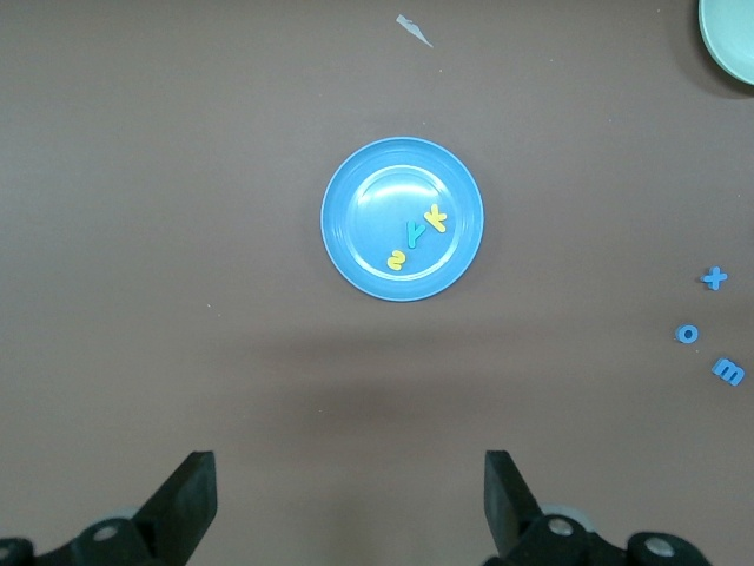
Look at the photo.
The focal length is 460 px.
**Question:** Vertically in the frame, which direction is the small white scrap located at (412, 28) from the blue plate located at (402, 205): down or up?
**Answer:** up

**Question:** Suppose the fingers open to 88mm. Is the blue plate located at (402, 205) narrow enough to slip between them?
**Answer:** no

